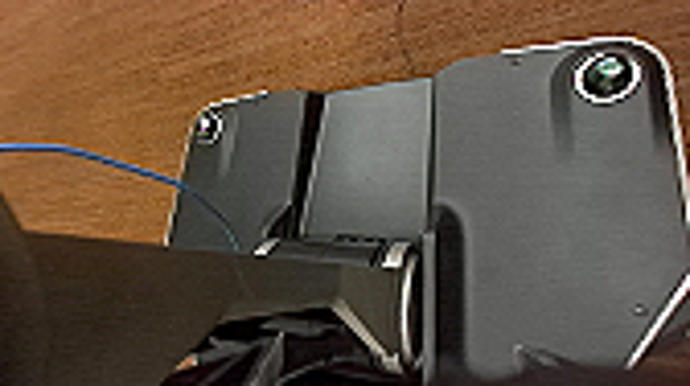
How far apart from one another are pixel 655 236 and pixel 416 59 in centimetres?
54.0

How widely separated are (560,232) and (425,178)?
0.16 m

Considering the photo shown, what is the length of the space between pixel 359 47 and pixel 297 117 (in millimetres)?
365

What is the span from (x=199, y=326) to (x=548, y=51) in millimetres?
444

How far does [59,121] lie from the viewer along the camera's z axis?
1199mm

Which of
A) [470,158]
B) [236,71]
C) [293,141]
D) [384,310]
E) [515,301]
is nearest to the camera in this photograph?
[384,310]

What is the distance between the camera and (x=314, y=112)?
0.55 metres

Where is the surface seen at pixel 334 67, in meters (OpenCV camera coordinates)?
(-0.021, -0.280, 0.830)

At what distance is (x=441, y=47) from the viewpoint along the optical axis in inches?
29.29

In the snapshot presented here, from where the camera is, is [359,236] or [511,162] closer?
[511,162]

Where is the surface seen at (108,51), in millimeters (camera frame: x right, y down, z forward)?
(-731, -440, 1150)

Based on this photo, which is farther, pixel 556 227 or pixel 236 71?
pixel 236 71

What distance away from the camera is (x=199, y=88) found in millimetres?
979

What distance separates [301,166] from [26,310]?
0.42 m

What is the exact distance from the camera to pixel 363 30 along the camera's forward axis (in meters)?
0.82

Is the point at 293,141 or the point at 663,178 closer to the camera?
the point at 663,178

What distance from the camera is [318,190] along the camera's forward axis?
519 mm

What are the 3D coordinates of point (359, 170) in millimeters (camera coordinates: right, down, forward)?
(21, -30, 505)

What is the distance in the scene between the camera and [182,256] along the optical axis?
0.533ft

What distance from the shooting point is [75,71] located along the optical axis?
3.958ft

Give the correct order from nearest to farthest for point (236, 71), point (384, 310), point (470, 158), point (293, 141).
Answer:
point (384, 310)
point (470, 158)
point (293, 141)
point (236, 71)

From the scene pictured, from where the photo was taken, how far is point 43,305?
11.3cm

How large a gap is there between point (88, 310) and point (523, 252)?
1.223 feet
